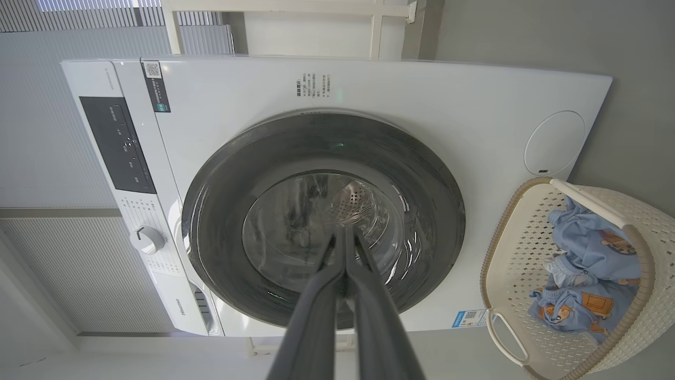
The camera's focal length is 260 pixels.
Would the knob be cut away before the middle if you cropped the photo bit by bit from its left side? yes
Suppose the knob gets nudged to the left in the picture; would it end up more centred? no
